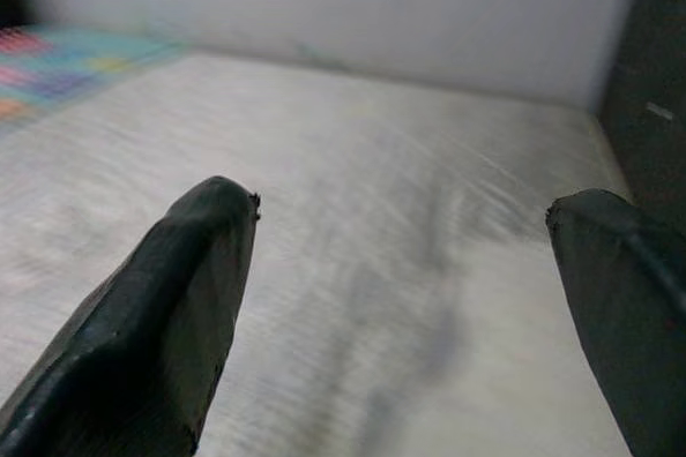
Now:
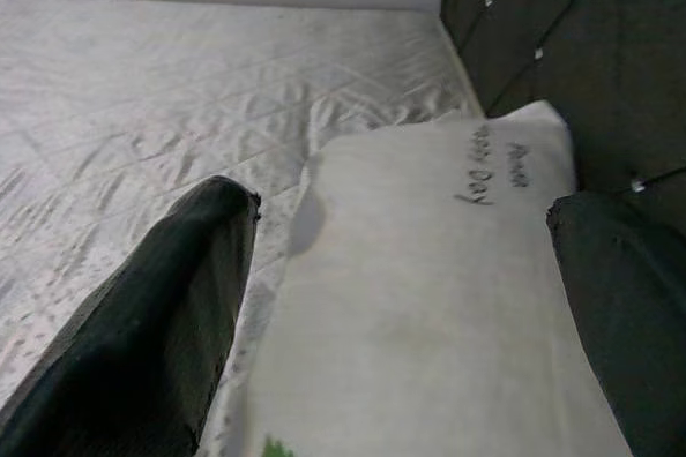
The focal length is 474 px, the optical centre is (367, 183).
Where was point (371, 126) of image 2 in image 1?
[509, 227]
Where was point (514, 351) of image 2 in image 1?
out of view
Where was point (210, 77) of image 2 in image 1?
[352, 149]
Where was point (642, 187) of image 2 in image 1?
out of view
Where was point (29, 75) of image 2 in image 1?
[198, 125]
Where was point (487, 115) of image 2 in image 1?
hidden
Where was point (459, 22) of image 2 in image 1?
[618, 127]
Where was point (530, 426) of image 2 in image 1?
out of view
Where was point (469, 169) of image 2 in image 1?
hidden
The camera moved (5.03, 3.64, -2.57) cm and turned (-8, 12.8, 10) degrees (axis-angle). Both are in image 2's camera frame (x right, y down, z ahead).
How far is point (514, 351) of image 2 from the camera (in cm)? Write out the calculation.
Match in image 1: out of view, so can't triangulate
Estimated depth ≈ 30.6 cm
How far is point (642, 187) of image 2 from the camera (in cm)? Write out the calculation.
Match in image 1: out of view, so can't triangulate
Estimated depth ≈ 42.9 cm
